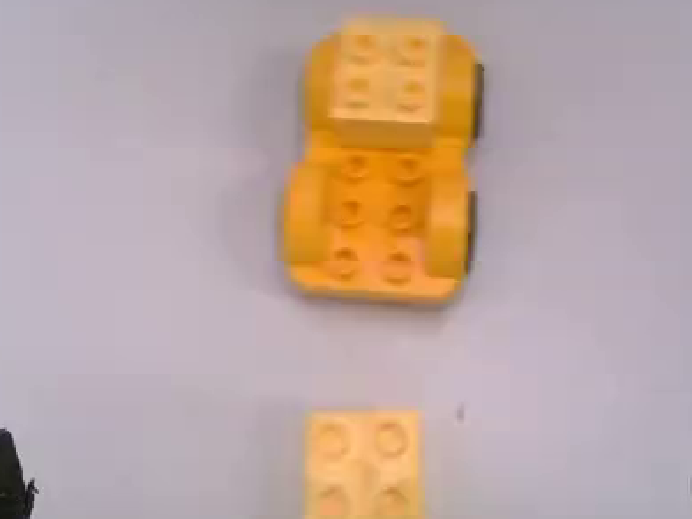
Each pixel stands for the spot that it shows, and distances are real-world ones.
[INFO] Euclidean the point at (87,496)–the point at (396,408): 9.7 centimetres
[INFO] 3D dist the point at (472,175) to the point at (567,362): 7.0 centimetres
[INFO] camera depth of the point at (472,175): 23.7 centimetres
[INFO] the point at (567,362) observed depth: 21.2 centimetres
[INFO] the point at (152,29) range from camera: 27.2 centimetres
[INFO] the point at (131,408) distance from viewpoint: 22.0 centimetres
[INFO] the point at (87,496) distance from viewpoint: 21.3 centimetres
